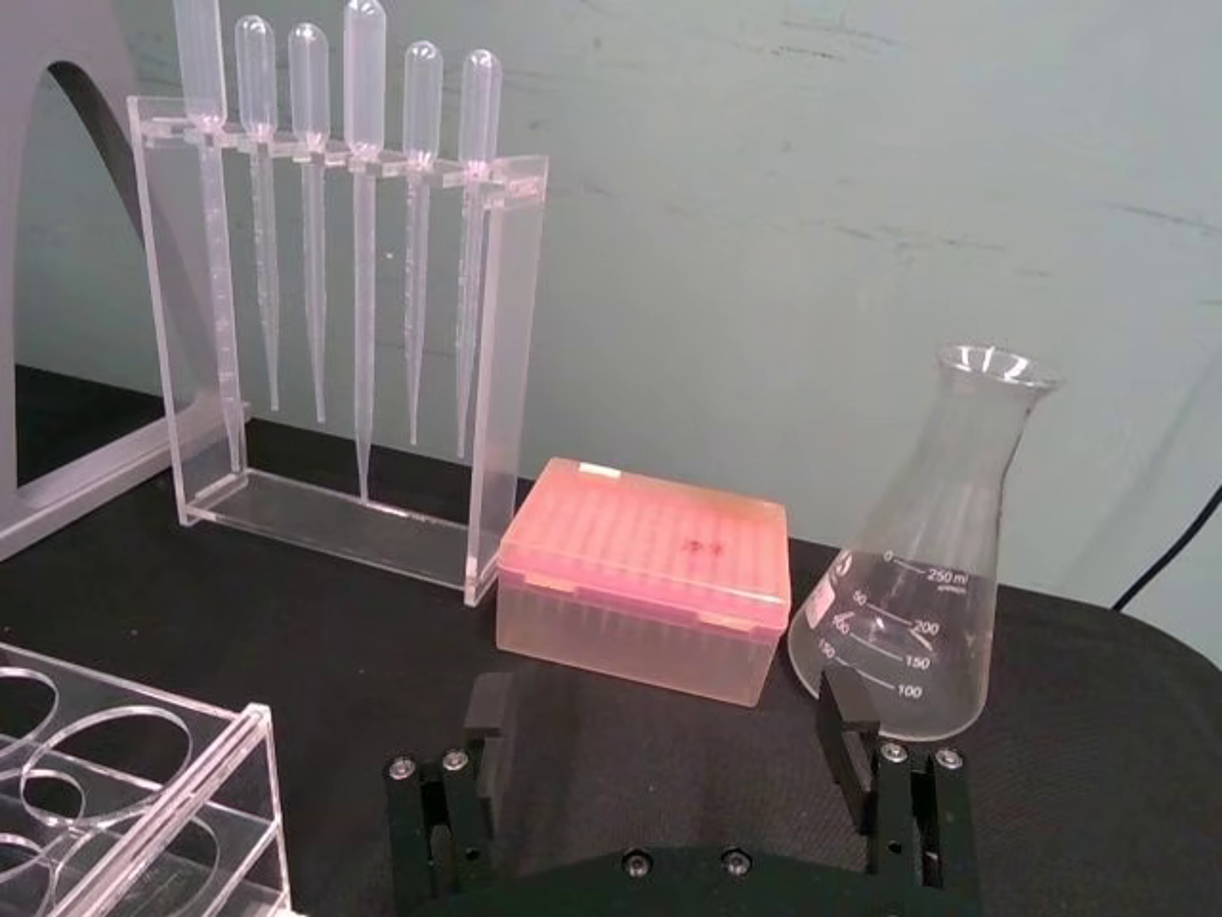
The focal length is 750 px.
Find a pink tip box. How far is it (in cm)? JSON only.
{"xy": [646, 598], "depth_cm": 29.9}
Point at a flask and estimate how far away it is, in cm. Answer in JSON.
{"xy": [923, 595], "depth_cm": 29.3}
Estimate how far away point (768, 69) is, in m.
0.61
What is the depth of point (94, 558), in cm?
32.6
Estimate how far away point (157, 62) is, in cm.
69.2
